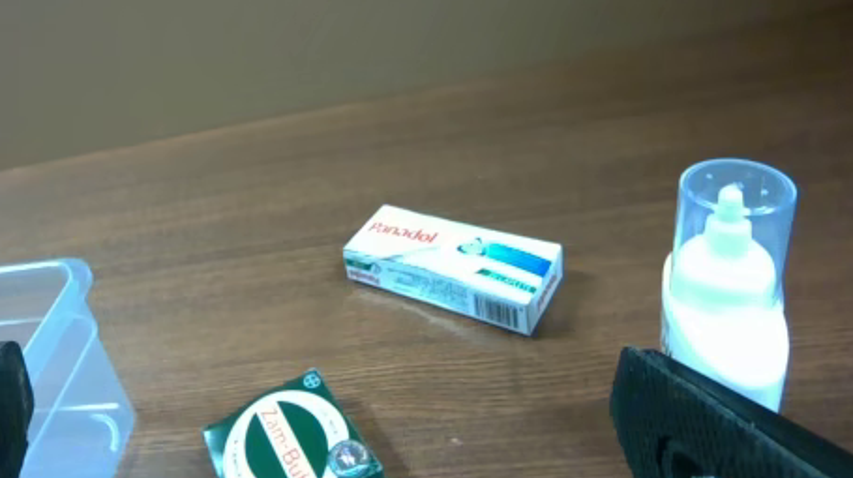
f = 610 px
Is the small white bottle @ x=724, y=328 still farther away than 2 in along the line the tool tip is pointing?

yes

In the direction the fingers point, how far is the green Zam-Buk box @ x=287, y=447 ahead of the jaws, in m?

approx. 0.112 m

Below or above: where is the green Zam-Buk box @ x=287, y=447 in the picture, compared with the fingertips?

below

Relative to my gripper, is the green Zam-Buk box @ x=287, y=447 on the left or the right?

left

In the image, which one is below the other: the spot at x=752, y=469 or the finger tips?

the spot at x=752, y=469

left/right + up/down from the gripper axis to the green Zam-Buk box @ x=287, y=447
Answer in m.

left by 0.022 m and down by 0.153 m

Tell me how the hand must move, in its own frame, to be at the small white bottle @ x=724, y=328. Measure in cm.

right by 11.6 cm, down by 5.3 cm and forward by 7.2 cm

